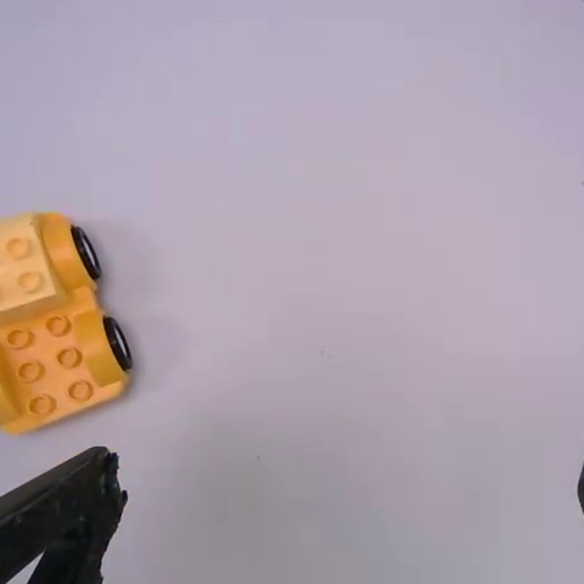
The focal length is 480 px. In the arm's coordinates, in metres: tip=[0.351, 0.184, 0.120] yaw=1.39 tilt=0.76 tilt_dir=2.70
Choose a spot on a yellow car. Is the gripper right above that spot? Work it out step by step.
Yellow car: at (51, 358)
Spot straight below the gripper: (281, 449)
Gap right in the image: about -0.104 m
Gap up in the image: about 0.040 m
Image right, in the arm's axes = (cos(yaw), sin(yaw)) = (cos(1.39), sin(1.39)) = (0.180, 0.984)
Image up, in the arm's axes = (-sin(yaw), cos(yaw)) = (-0.984, 0.180)
Move = gap right * image right + gap up * image up = -0.104 * (0.180, 0.984) + 0.040 * (-0.984, 0.180) = (-0.058, -0.095) m
New position = tip + move = (0.351, 0.184) + (-0.058, -0.095) = (0.293, 0.089) m
Length of the move = sqrt((-0.058)^2 + (-0.095)^2) = 0.111 m
Lined up (within 0.02 m)? 0.111 >= 0.02, so no
